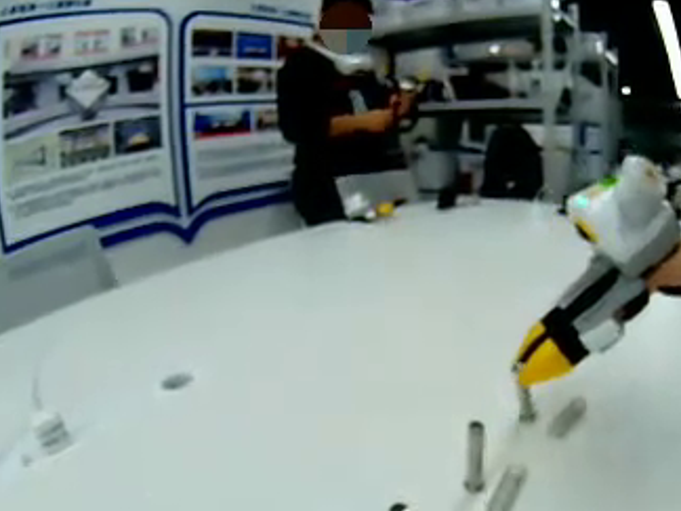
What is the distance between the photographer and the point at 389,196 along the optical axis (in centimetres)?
176.1

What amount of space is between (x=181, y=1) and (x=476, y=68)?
2602mm

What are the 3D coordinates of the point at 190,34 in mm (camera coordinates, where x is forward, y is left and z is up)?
(2127, 861, 1210)

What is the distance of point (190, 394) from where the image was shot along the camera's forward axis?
0.47 meters

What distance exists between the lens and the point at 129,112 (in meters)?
1.98

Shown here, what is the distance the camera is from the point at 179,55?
2.12m

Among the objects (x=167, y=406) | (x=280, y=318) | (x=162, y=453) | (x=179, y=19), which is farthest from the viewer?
(x=179, y=19)

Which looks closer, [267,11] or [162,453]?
[162,453]

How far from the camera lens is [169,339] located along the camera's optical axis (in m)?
0.63

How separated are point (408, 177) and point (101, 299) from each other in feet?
4.35

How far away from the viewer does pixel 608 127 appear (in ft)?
10.24

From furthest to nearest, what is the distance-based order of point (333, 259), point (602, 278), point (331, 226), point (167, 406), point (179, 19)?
point (179, 19), point (331, 226), point (333, 259), point (167, 406), point (602, 278)

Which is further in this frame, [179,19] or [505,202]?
[179,19]

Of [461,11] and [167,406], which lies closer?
[167,406]

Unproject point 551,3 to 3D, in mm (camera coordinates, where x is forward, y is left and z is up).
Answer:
(2006, -1072, 1474)

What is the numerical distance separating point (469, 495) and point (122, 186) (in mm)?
2172

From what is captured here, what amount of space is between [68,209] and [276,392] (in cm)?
188.3

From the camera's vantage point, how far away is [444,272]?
0.82m

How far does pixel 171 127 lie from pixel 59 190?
0.67 m

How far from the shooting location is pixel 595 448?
11.72 inches

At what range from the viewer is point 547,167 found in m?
2.13

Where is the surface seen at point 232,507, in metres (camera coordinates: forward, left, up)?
(0.293, 0.091, -0.185)

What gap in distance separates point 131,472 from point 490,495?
31.2 cm
